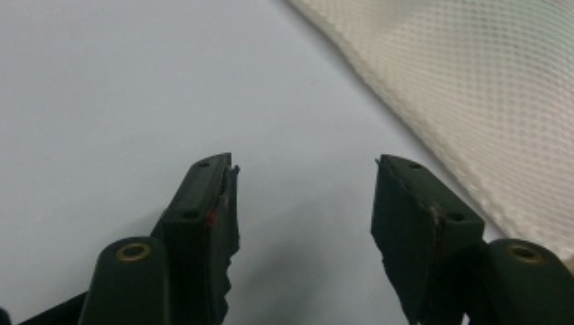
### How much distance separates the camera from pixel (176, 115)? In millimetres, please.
It's 158 millimetres away.

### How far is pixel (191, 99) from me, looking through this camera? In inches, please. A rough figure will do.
It's 6 inches away.

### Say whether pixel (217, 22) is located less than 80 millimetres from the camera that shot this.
nope

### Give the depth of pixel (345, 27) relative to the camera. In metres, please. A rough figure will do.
0.18 metres, roughly.

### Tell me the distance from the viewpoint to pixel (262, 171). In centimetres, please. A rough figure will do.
15 centimetres, roughly.

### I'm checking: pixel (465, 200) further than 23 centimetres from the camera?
nope

